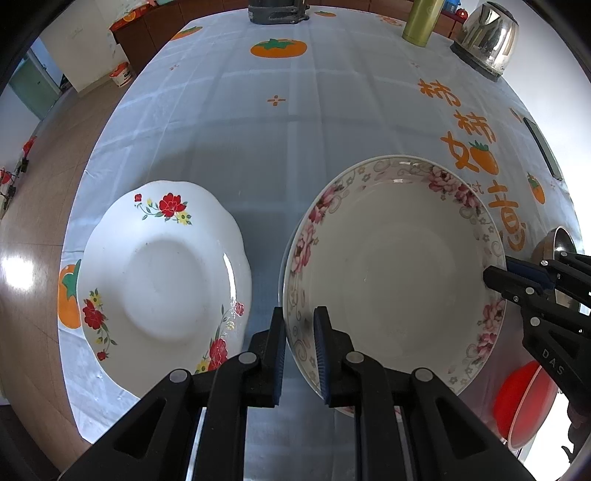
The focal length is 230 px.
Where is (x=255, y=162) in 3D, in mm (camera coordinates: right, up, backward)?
(-39, 85, -194)

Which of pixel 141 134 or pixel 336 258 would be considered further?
pixel 141 134

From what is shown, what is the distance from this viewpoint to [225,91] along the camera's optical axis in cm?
22.2

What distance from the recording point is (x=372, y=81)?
0.23 metres

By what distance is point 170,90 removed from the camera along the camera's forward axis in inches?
9.06

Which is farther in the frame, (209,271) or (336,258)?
(209,271)

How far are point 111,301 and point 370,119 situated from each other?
0.32m

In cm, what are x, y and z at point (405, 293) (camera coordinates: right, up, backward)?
(7.9, -2.9, -15.2)

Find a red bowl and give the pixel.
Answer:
(524, 399)

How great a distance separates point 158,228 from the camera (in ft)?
0.57

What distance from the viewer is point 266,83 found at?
224mm

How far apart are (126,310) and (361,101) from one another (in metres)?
0.33

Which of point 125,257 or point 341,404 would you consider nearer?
point 341,404

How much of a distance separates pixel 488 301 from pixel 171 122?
1.233 ft

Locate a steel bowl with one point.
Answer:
[557,241]

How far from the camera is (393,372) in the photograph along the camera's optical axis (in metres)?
0.07

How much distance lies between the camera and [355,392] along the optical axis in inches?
2.55

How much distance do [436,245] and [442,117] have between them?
21.1 centimetres

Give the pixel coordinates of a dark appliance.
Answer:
[277,11]

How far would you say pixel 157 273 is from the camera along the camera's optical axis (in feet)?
0.56
